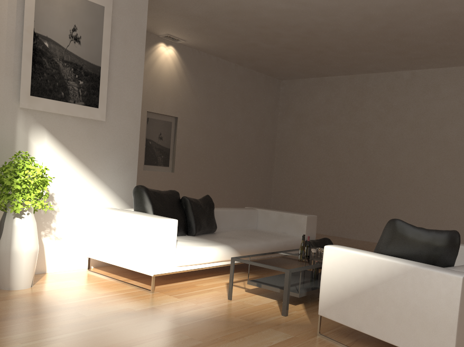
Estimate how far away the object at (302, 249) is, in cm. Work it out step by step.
Opposite edges: (303, 234), (301, 261)
Physical span ≈ 27.7 cm
Apparent span = √((303 - 301)² + (261 - 234)²) = 27 px
Focal length ≈ 470 px
Distance = focal length × physical span / apparent span = 470 × 27.7 / 27 = 482.2 cm
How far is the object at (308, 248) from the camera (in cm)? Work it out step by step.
Opposite edges: (308, 236), (307, 261)
Physical span ≈ 25.9 cm
Apparent span = √((308 - 307)² + (261 - 236)²) = 25 px
Distance = focal length × physical span / apparent span = 470 × 25.9 / 25 = 486.9 cm
